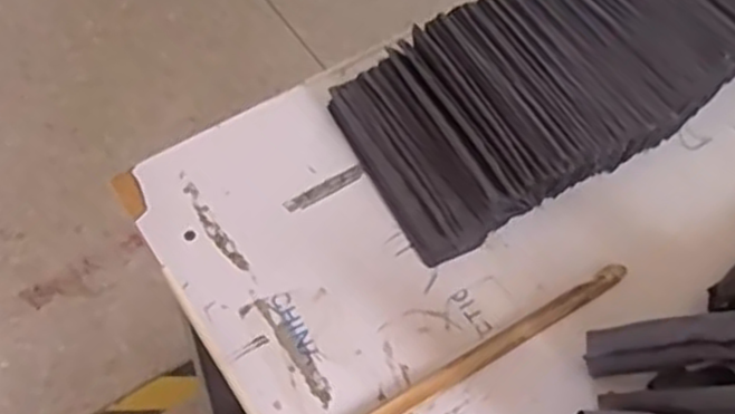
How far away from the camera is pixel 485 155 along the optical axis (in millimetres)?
578

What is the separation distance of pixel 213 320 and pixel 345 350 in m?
0.089

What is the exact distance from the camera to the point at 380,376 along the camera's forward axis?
0.525 metres

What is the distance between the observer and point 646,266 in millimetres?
584

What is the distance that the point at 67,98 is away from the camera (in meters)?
1.601

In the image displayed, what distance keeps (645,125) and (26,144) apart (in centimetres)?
127.7

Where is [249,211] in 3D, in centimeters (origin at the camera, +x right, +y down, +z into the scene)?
(-8.4, 0.3, 58.1)

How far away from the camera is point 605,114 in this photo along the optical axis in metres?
0.587

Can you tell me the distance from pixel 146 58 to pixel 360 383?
1268mm

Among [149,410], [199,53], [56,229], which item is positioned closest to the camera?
[149,410]

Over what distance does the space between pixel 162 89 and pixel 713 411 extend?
4.317 feet

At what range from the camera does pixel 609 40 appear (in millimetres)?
625

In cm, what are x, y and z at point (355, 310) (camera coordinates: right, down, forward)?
(-0.8, 6.9, 54.8)

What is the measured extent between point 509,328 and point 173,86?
3.973 ft

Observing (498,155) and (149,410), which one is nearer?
(498,155)

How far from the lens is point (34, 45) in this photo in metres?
1.659

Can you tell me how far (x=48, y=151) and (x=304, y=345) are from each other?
46.18 inches

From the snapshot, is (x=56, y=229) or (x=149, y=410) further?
(x=56, y=229)

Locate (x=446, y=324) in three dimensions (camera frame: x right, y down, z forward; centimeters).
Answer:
(5.2, 7.8, 54.8)

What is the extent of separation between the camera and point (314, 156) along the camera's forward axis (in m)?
0.605

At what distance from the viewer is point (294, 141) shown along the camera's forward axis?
61.1 centimetres

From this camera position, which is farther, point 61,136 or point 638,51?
point 61,136

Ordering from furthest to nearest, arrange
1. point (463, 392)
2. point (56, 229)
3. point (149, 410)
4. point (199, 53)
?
point (199, 53) > point (56, 229) > point (149, 410) > point (463, 392)
